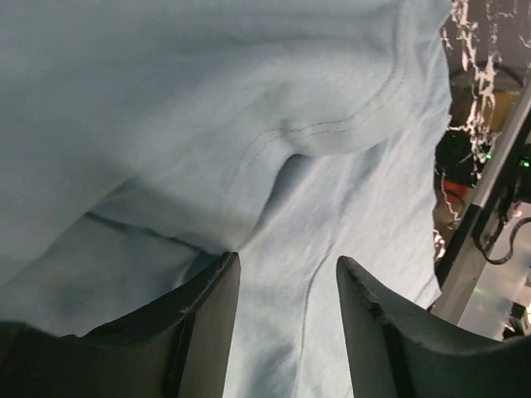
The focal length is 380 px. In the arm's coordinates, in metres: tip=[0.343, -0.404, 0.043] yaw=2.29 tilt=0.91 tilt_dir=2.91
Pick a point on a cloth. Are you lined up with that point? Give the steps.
Cloth: pixel (149, 104)
Where the gripper would land if lowered straight down: (251, 246)
Offset right in the picture: about -0.050 m
Offset up in the picture: about 0.064 m
Picture right, in the arm's axes = (cos(yaw), sin(yaw)) = (cos(2.29), sin(2.29)) = (-0.659, 0.752)
Picture up, in the arm's axes = (-sin(yaw), cos(yaw)) = (-0.752, -0.659)
Move = offset right * picture right + offset up * picture up = -0.050 * (-0.659, 0.752) + 0.064 * (-0.752, -0.659) = (-0.015, -0.080) m
Target = tip + move = (0.343, -0.404) + (-0.015, -0.080) = (0.328, -0.484) m
Length of the move = sqrt((-0.015)^2 + (-0.080)^2) = 0.081 m
Lined up (within 0.02 m)? 0.081 >= 0.02, so no
